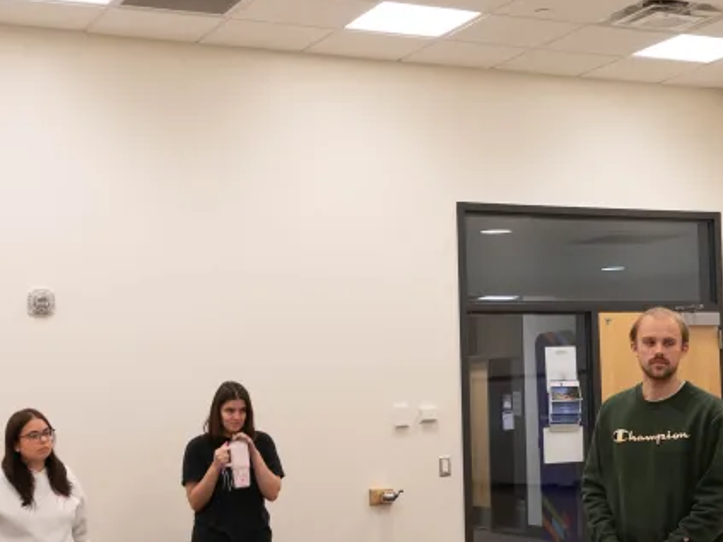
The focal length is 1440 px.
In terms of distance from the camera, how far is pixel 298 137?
8.16m

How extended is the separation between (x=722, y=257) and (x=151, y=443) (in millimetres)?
3767

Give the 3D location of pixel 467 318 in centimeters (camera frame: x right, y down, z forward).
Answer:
(62, 28, 840)

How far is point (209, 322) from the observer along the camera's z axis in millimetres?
7866

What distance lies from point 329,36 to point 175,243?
137 cm

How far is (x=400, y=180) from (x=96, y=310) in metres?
1.86

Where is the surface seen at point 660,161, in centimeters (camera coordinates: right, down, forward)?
(188, -69, 892)

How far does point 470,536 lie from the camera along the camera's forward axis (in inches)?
325

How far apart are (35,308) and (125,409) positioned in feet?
2.22

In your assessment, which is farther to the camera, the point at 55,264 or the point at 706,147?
the point at 706,147

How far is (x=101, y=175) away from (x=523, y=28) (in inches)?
91.7

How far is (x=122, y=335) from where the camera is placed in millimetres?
7688

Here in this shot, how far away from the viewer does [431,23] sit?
7.61 m

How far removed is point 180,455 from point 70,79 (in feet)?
6.62

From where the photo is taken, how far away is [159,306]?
7780mm

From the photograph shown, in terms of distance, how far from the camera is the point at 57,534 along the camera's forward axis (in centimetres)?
635

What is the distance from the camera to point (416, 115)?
331 inches

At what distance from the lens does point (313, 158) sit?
8.16m

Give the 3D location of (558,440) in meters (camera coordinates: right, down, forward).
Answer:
(1.20, 1.03, 8.65)
